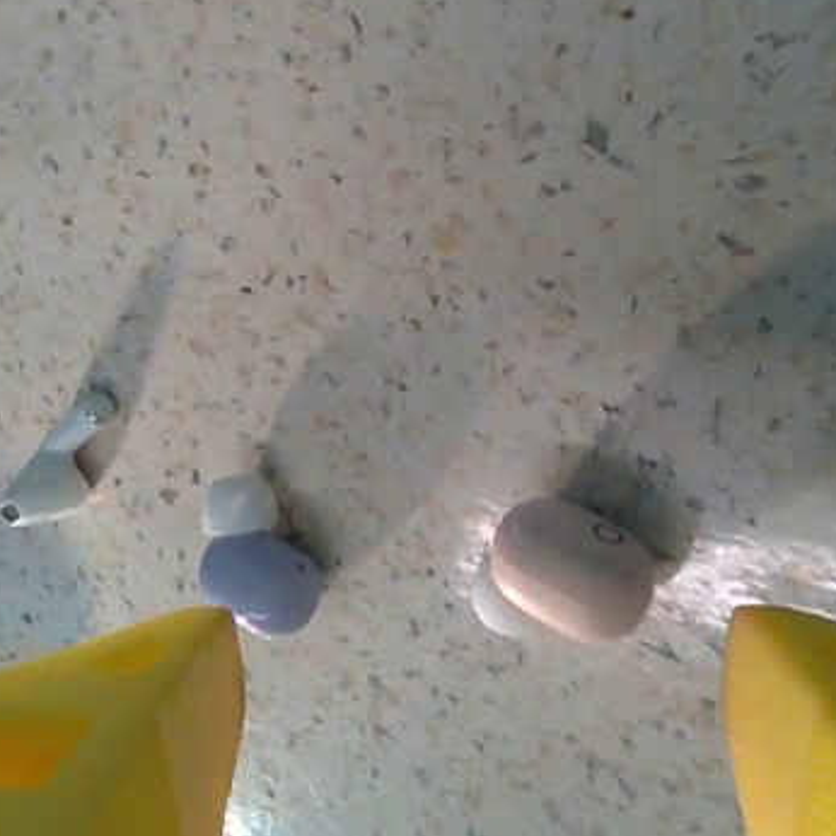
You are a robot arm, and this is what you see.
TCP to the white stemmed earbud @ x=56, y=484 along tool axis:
0.080 metres
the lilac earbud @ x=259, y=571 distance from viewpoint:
0.150 metres
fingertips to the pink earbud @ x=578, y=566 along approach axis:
0.022 metres
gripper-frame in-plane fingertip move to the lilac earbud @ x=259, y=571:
Left: 0.035 metres / down: 0.032 metres
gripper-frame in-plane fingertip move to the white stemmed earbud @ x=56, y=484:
Left: 0.082 metres / down: 0.040 metres
